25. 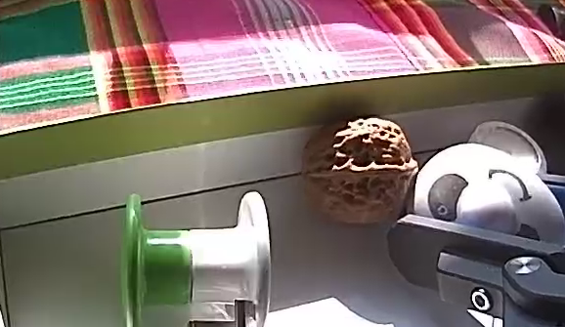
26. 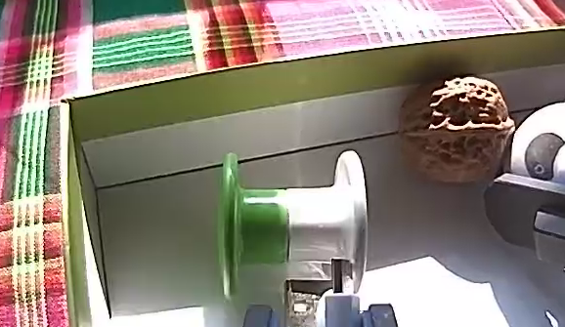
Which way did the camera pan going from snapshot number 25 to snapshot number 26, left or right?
left
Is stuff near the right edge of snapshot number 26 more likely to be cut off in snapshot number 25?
no
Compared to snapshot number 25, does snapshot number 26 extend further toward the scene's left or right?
left
